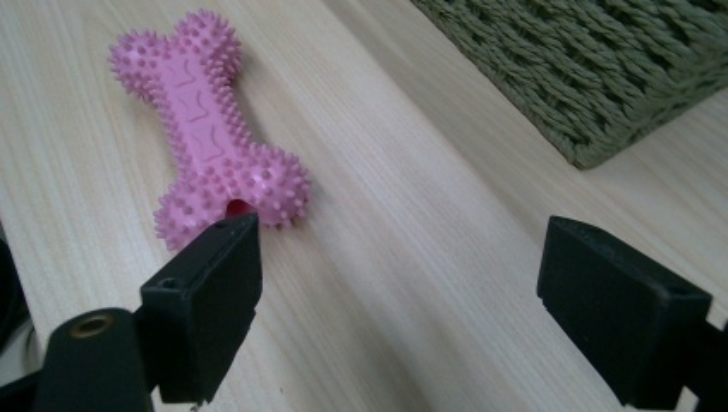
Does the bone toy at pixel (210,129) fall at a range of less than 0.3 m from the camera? Yes
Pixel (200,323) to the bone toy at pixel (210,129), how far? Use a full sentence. In the real scene, pixel (200,323) and the bone toy at pixel (210,129) are separated by 0.100 m, point to point.
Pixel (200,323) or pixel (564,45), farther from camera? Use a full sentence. When pixel (200,323) and pixel (564,45) are compared by camera distance, the farther is pixel (564,45).
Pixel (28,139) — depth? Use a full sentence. The camera sees pixel (28,139) at a depth of 0.178 m.
